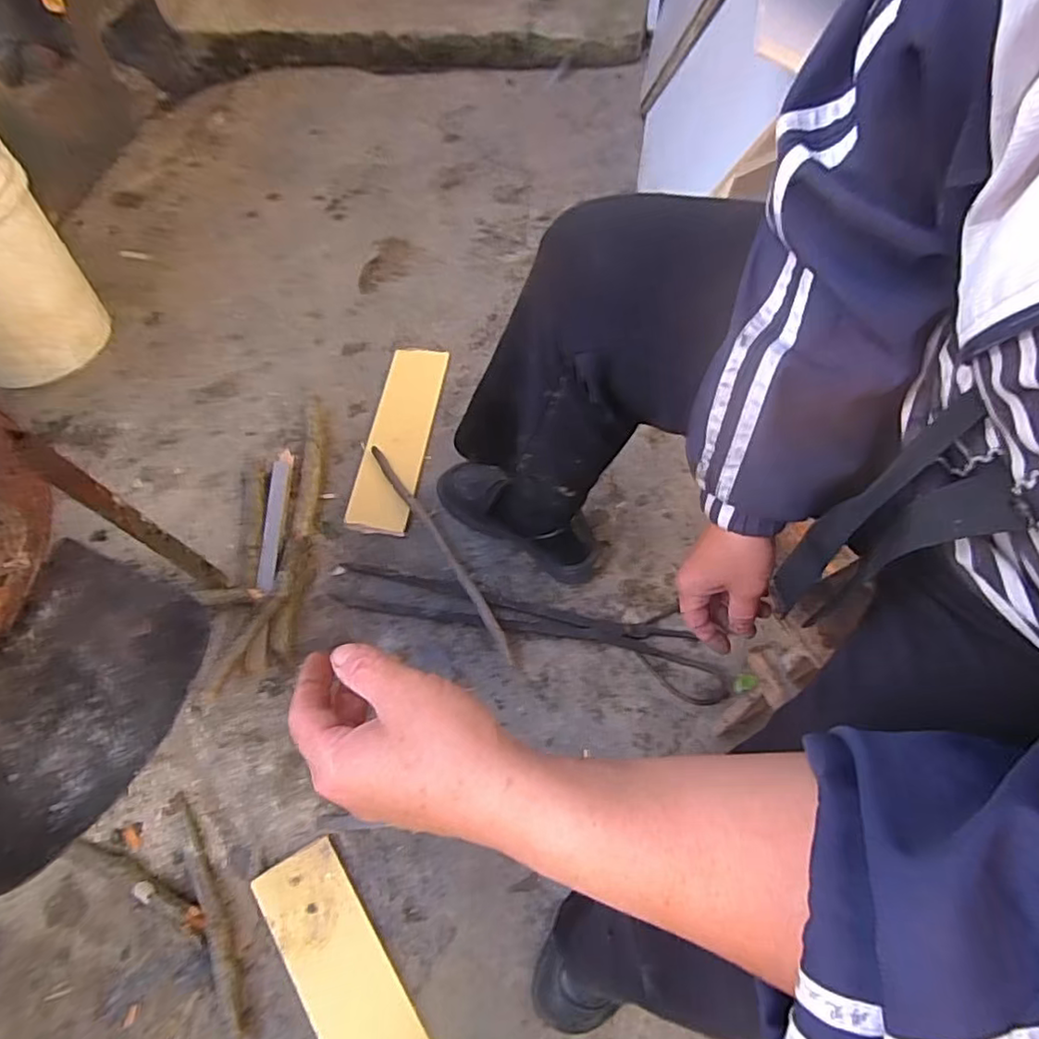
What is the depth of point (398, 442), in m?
0.868
